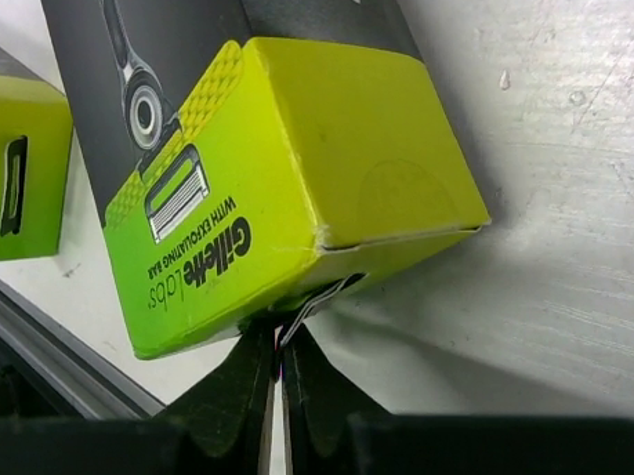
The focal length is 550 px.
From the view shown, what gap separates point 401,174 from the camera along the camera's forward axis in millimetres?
113

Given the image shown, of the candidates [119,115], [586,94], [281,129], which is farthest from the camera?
[119,115]

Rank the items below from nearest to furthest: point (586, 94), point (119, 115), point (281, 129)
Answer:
point (281, 129)
point (586, 94)
point (119, 115)

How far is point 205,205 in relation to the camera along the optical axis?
4.79 inches

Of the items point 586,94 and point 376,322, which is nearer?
point 586,94

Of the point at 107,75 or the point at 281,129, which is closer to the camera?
the point at 281,129

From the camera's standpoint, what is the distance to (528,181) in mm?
133

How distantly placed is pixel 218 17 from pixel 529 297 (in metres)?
0.096

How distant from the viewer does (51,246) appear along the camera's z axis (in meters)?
0.324

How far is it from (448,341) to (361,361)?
0.032 meters

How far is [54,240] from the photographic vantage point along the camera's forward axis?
324 millimetres

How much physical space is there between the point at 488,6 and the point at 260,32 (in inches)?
2.49

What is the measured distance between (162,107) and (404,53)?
60mm

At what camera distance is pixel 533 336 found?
0.134 m

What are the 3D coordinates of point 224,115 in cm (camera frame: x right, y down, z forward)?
(-1.9, -2.5, 11.3)

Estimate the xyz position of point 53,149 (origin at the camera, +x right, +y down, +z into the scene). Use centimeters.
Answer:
(-14.8, -4.9, 29.6)

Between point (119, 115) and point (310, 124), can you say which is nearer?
point (310, 124)

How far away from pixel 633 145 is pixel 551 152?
16mm

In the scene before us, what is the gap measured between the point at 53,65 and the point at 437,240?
286 mm

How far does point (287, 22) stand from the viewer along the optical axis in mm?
112

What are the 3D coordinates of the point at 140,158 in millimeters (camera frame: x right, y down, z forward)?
(-48, -21, 144)

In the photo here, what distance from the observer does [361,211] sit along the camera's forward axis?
0.335ft

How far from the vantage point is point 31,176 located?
29.2 cm
